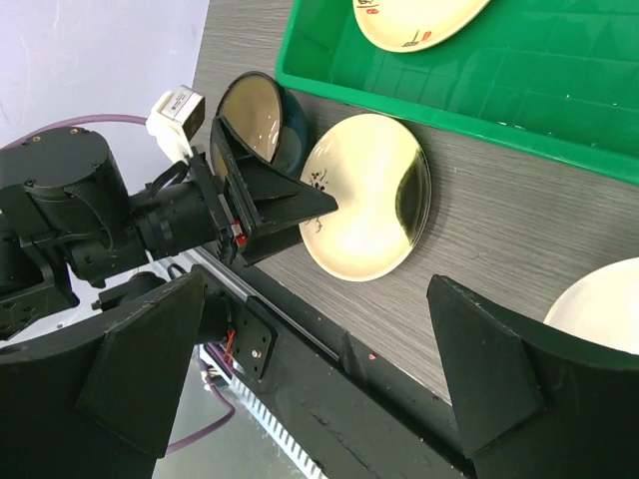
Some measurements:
The point at column 288, row 448 has a depth from the camera of 16.9 inches.
The estimated depth of the point at column 15, row 59 from the camera is 20.2 inches.
The point at column 26, row 245 lies at roughly 10.1 inches from the camera.
From the viewpoint of this photo, the point at column 440, row 365 is 12.3 inches away.
Between the point at column 397, row 64 and the point at column 12, row 140, the object deeper in the scene is the point at column 12, row 140.
